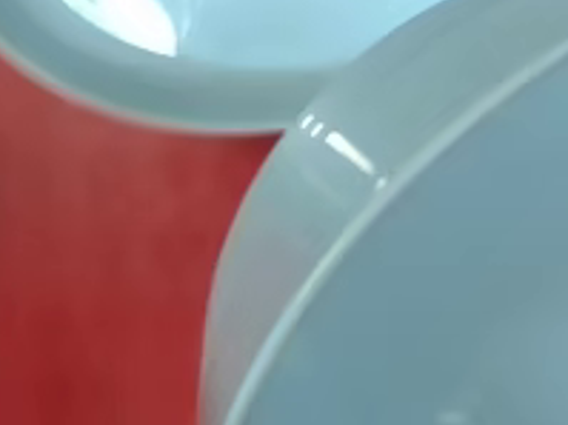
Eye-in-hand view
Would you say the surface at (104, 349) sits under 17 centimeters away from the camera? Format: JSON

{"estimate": false}

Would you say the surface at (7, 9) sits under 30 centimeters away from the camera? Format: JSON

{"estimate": true}

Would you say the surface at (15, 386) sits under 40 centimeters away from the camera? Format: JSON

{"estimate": true}

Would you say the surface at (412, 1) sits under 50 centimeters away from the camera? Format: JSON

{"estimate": true}

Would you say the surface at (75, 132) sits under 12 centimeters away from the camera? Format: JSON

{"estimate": false}

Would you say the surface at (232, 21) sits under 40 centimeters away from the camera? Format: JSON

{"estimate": true}

